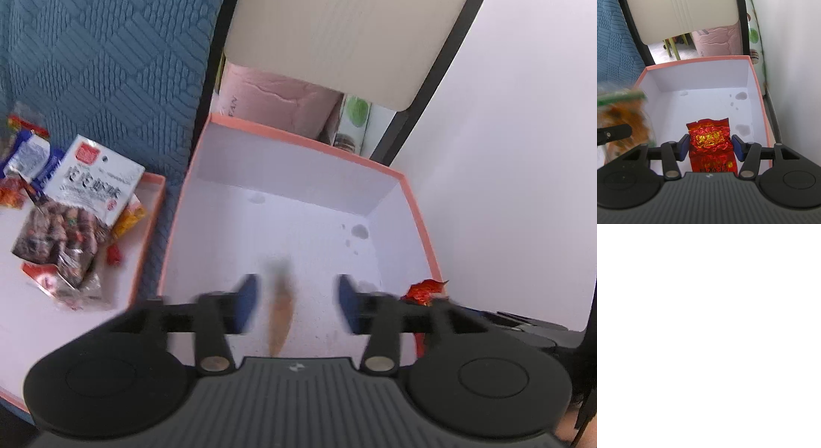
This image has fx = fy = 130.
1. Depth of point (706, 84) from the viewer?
360 millimeters
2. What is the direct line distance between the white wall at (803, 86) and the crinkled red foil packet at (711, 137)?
405 millimeters
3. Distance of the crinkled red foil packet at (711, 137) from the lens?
119 millimeters
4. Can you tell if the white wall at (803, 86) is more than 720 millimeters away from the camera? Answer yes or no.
no
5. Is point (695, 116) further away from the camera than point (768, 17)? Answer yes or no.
no
